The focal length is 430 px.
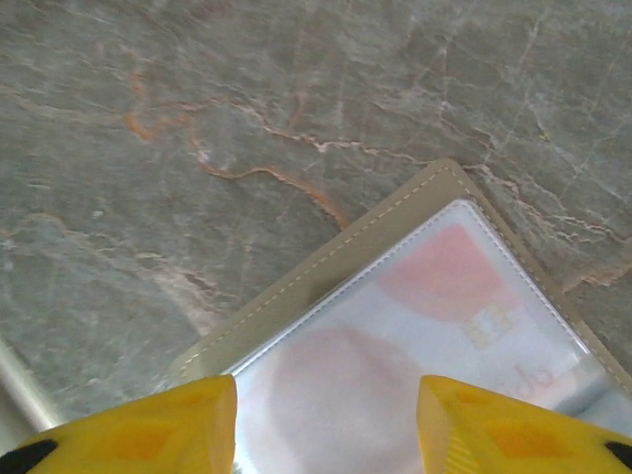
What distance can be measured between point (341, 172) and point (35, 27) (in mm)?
131

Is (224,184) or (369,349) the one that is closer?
(369,349)

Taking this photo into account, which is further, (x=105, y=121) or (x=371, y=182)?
(x=105, y=121)

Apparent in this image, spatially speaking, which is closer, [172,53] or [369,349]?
[369,349]

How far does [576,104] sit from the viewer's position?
12.2cm

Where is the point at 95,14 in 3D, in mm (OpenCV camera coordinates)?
(-81, -81, 158)

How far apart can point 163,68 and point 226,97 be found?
0.088 feet

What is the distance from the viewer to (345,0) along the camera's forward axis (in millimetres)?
139

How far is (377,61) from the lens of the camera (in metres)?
0.14

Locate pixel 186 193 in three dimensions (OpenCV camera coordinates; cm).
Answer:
(-4.3, -1.4, 14.3)

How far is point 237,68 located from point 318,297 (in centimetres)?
8.1

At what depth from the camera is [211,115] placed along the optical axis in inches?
5.69

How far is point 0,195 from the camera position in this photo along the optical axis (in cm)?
15.8

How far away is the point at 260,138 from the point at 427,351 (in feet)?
0.27

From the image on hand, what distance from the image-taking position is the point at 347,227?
5.15 inches

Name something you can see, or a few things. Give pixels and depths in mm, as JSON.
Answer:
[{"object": "grey marbled tabletop", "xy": [191, 106], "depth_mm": 147}]

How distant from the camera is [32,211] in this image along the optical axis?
6.09 inches

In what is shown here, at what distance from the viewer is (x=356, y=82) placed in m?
0.14
